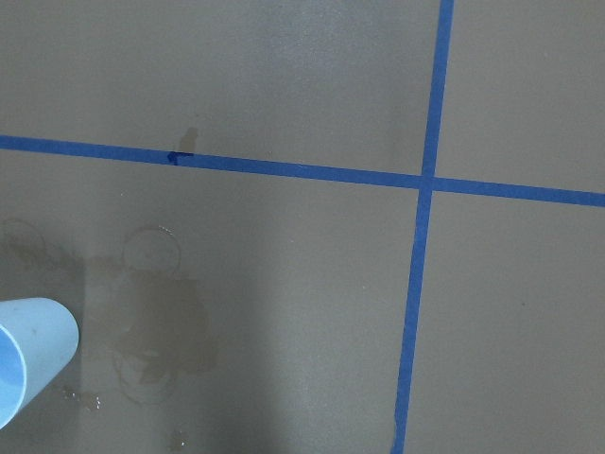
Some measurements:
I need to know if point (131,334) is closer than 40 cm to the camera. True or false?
True.
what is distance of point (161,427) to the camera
About 33.5 cm.
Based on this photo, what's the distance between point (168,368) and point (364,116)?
About 24.1 cm.
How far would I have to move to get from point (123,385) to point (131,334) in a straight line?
About 4.0 cm.
